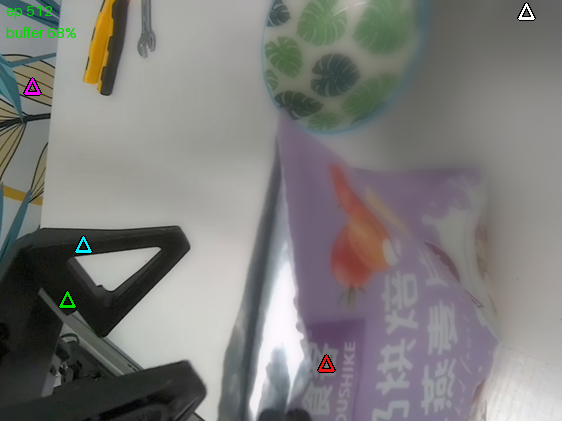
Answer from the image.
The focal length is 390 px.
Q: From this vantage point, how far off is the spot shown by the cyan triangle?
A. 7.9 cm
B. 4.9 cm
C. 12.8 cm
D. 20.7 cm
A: D
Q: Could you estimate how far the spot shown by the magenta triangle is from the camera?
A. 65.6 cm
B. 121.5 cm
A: A
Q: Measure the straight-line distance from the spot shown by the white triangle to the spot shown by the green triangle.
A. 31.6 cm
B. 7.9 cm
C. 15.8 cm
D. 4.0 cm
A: A
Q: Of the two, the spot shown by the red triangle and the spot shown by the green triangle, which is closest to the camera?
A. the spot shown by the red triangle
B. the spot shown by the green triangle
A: A
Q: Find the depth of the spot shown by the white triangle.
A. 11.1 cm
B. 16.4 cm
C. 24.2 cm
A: C
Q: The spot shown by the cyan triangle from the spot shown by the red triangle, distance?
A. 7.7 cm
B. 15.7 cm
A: B
